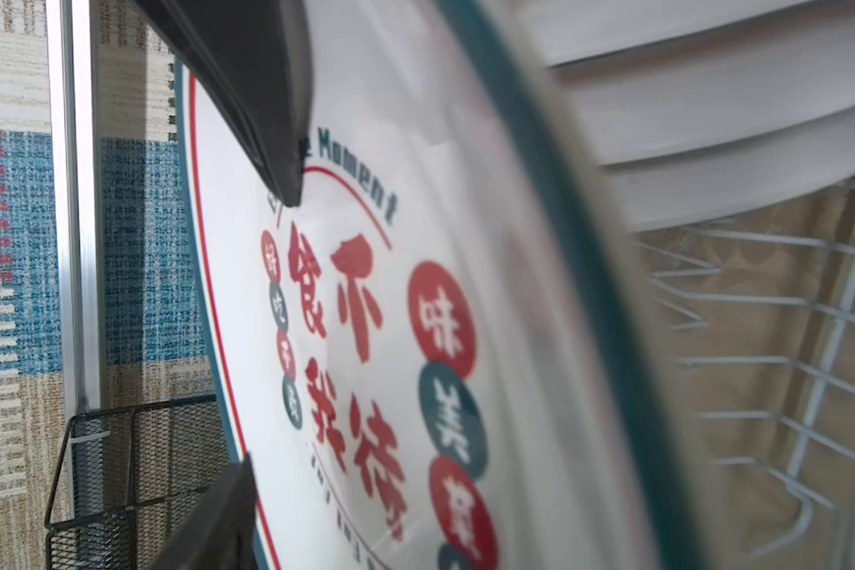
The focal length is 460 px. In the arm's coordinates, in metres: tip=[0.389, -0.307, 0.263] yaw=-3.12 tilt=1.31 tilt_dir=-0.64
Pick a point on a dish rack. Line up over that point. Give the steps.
Dish rack: pixel (838, 442)
Where the gripper would land: (397, 487)
Gap right in the picture ≈ -0.042 m (measured parallel to the ground, though from here the point appears right of the landing spot)
Gap up in the picture ≈ -0.022 m (measured parallel to the ground, though from here the point appears above the landing spot)
Picture right, in the arm's axes = (cos(yaw), sin(yaw)) = (cos(-3.12), sin(-3.12)) = (-1.000, -0.022)
Picture up, in the arm's axes = (-sin(yaw), cos(yaw)) = (0.022, -1.000)
Move = gap right × picture right + gap up × picture up = -0.042 × (-1.000, -0.022) + (-0.022) × (0.022, -1.000) = (0.042, 0.023) m
New position = tip + move = (0.389, -0.307) + (0.042, 0.023) = (0.431, -0.284) m
Length of the move = √(0.042² + 0.023²) = 0.048 m
Lined up before the move (within 0.02 m)? 0.048 ≥ 0.02, so no
